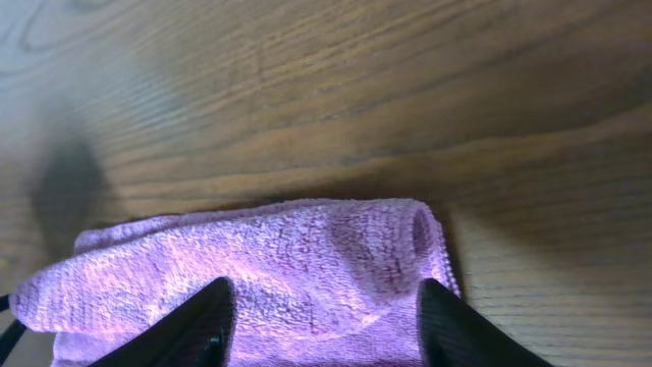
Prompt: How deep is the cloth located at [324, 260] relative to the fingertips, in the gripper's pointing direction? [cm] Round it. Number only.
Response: 3

